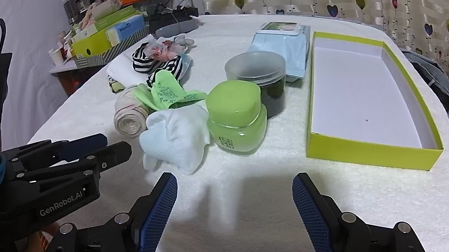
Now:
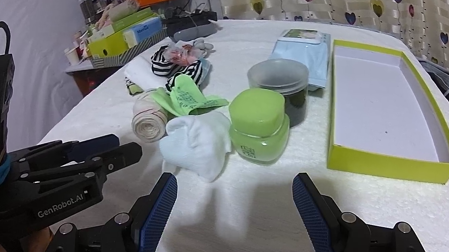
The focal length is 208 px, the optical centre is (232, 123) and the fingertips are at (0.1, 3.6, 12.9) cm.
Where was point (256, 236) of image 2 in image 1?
[240, 226]
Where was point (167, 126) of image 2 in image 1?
[147, 121]
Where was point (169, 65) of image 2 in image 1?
[150, 62]
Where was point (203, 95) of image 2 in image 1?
[183, 90]
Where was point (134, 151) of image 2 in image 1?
[125, 150]
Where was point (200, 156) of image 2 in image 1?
[179, 149]
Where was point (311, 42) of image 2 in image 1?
[289, 34]
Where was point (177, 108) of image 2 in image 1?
[157, 103]
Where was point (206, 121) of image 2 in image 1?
[184, 114]
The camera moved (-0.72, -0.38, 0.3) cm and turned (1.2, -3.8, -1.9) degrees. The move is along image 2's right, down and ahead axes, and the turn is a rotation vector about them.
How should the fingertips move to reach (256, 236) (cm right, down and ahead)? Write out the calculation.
In image 1: (240, 226)
Lens distortion: too large to triangulate
Depth ~ 14.8 cm
Right of the camera ~ 1.9 cm
Down from the camera ~ 9.0 cm
Offset = (right, down, depth) - fingertips = (1.9, 9.0, 14.8) - (0.1, 3.6, 12.9) = (1.8, 5.4, 1.9) cm
Would closing now pinch that exact spot? no
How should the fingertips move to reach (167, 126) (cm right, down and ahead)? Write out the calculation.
In image 1: (147, 121)
Lens distortion: small
With the camera's turn undone = (147, 121) rotated by (-1.2, 3.8, 1.9) degrees = (163, 123)
Parallax in x = 163 - 167 = -4 px, too small to triangulate
Depth ~ 20.7 cm
Right of the camera ~ -6.7 cm
Down from the camera ~ 0.3 cm
Offset = (right, down, depth) - fingertips = (-6.7, 0.3, 20.7) - (0.1, 3.6, 12.9) = (-6.8, -3.3, 7.8) cm
Would closing now pinch that exact spot? no
